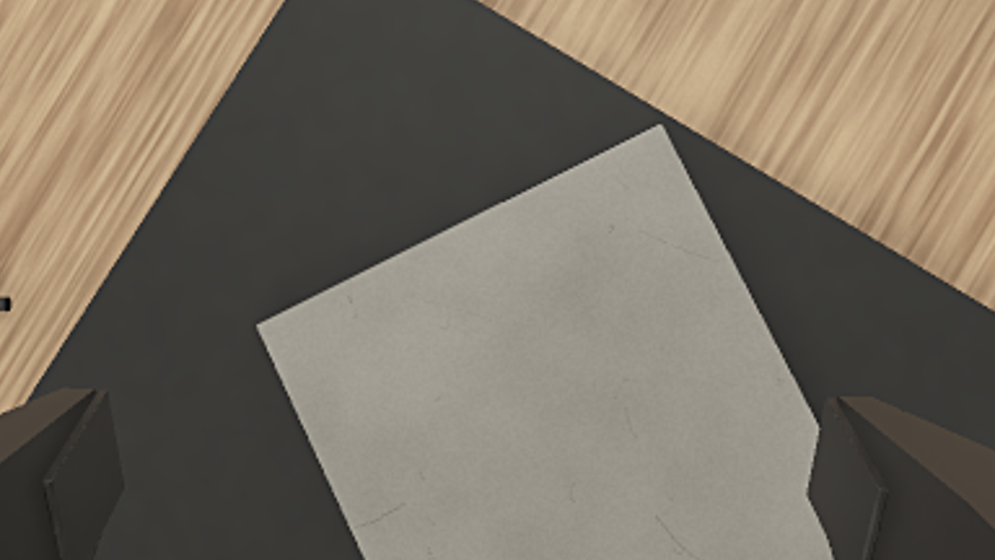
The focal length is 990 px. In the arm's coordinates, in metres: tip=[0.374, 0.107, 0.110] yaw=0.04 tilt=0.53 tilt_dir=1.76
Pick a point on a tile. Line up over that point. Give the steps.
Tile: pixel (558, 434)
Going straight down, the gripper lands at: (494, 409)
Gap right in the picture: about 0.012 m
Gap up in the picture: about -0.004 m
Picture right, in the arm's axes = (cos(yaw), sin(yaw)) = (cos(0.04), sin(0.04)) = (0.999, 0.040)
Picture up, in the arm's axes = (-sin(yaw), cos(yaw)) = (-0.040, 0.999)
Move = gap right * picture right + gap up * picture up = 0.012 * (0.999, 0.040) + (-0.004) * (-0.040, 0.999) = (0.012, -0.004) m
Goal = tip + move = (0.374, 0.107) + (0.012, -0.004) = (0.386, 0.103) m
Distance to move = sqrt(0.012^2 + (-0.004)^2) = 0.013 m
Lined up before moving (within 0.02 m)? 0.013 < 0.02, so yes
